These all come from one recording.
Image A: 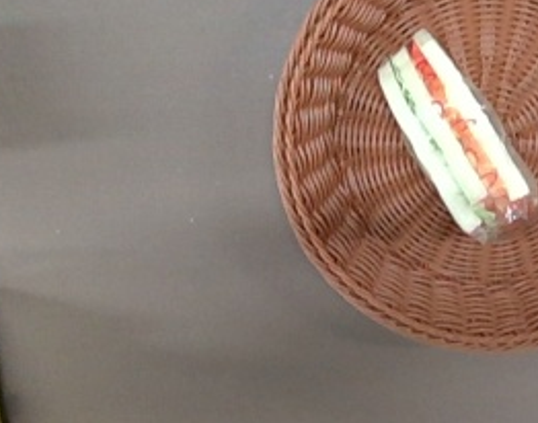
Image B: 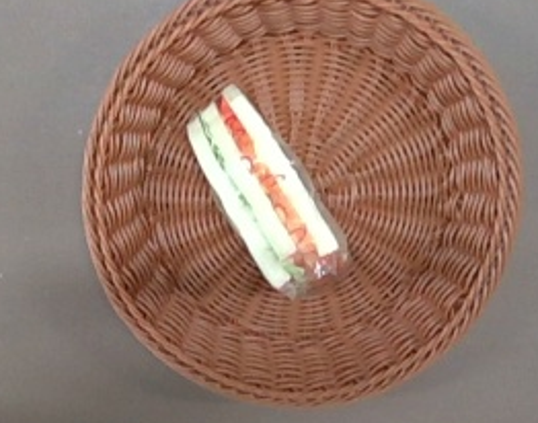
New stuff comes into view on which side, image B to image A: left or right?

left

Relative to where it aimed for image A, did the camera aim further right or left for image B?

right

